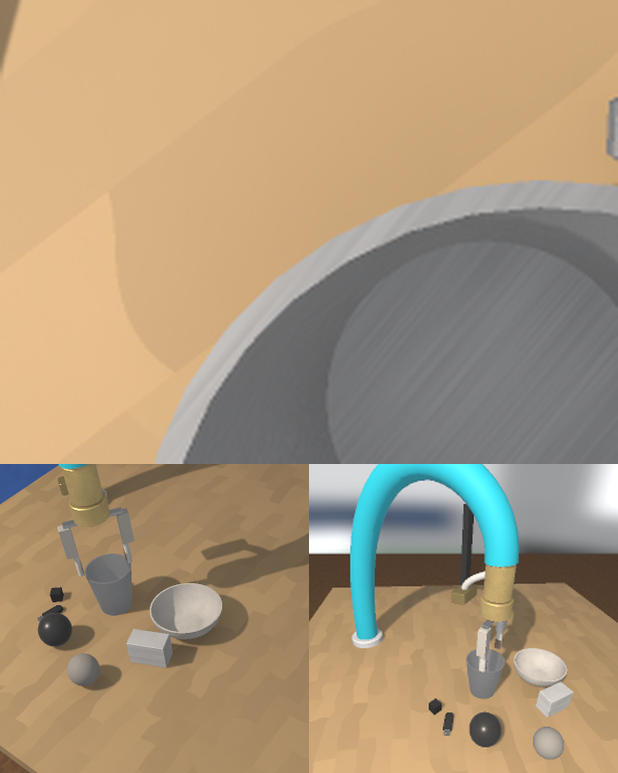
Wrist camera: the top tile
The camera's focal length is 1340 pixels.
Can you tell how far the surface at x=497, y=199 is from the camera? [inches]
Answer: about 5.7 inches
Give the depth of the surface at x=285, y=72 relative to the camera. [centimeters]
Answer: about 23.9 centimeters
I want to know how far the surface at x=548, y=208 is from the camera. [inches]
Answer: about 5.7 inches
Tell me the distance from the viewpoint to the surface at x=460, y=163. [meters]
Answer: about 0.238 meters
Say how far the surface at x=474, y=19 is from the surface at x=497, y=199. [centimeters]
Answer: about 9.7 centimeters
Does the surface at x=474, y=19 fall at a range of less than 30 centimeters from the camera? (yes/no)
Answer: yes
